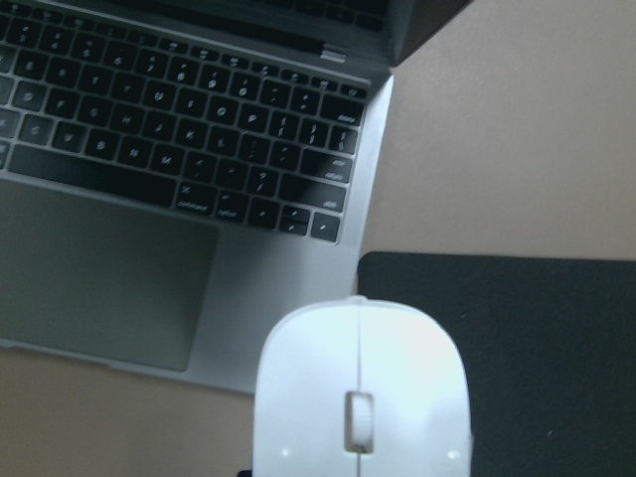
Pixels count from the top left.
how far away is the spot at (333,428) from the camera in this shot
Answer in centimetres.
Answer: 12.3
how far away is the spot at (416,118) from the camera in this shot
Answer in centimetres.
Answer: 31.0
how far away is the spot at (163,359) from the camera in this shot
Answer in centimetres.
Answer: 27.2
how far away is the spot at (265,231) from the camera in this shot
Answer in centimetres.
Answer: 28.3
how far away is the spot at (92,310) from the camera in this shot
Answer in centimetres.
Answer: 26.8
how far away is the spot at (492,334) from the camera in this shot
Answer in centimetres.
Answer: 30.1
